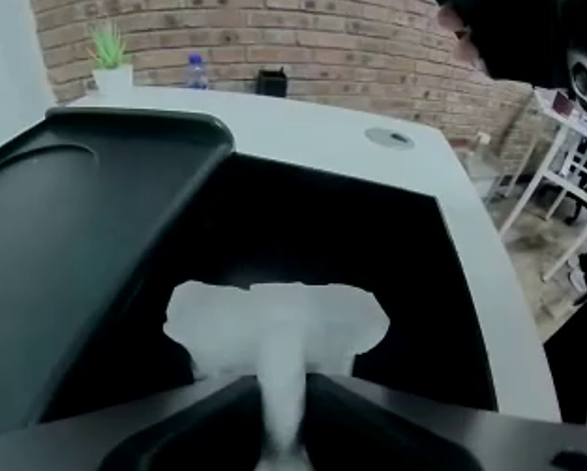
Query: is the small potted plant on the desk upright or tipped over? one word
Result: upright
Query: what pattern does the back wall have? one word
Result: brick
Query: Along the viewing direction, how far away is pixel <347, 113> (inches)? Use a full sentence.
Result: Seen from the camera, pixel <347, 113> lies at a depth of 19.3 in.
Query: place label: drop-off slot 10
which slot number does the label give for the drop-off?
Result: slot 10
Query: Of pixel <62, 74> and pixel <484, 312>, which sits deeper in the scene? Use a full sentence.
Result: Between pixel <62, 74> and pixel <484, 312>, the greater distance from the camera belongs to pixel <62, 74>.
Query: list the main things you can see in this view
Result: A white desk with a potted plant, a bottle with a blue top, a small black container, a dark green tray or lid, a black mat or opening and a pale translucent piece at the gripper.
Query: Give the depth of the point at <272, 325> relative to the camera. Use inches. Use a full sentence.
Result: In camera coordinates, the point at <272, 325> has a depth of 4.3 in.
